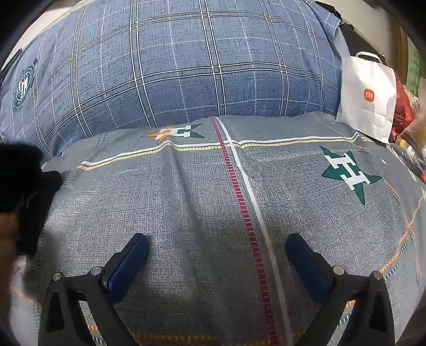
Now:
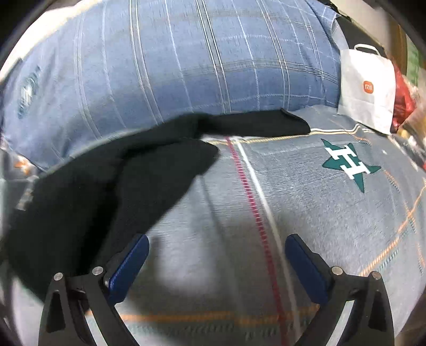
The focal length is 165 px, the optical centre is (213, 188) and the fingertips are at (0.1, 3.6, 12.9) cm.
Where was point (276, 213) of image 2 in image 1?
[271, 227]
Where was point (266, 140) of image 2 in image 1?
[263, 145]
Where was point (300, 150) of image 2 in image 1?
[299, 157]
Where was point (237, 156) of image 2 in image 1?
[230, 162]
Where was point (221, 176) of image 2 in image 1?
[212, 183]
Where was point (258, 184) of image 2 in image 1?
[252, 193]
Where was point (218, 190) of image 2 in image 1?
[208, 198]
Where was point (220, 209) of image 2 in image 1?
[209, 220]
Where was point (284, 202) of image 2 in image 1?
[280, 216]
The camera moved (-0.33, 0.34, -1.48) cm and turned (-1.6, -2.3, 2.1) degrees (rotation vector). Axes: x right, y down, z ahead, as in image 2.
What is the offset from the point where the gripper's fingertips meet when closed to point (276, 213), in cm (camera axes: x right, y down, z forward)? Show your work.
Match in image 1: (271, 227)
Lens distortion: small
Corrected for the turn = (271, 227) rotated by (1.6, 2.3, -2.1) degrees = (280, 220)
Parallax in y = 220 - 213 = 7 px, too small to triangulate
Depth ≈ 13.5 cm
Right of the camera ≈ 5.5 cm
Down from the camera ≈ 2.2 cm
Offset = (right, down, depth) - fingertips = (5.5, 2.2, 13.5) - (0.1, 3.6, 12.9) = (5.4, -1.4, 0.6) cm
Between the fingers? no
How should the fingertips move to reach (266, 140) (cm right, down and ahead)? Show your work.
Match in image 1: (263, 145)
Lens distortion: small
Corrected for the turn = (263, 145) rotated by (1.6, 2.3, -2.1) degrees = (269, 137)
Parallax in x = 269 - 266 = 3 px, too small to triangulate
Depth ≈ 20.7 cm
Right of the camera ≈ 7.1 cm
Down from the camera ≈ -6.4 cm
Offset = (right, down, depth) - fingertips = (7.1, -6.4, 20.7) - (0.1, 3.6, 12.9) = (7.0, -10.0, 7.8) cm
Between the fingers? no
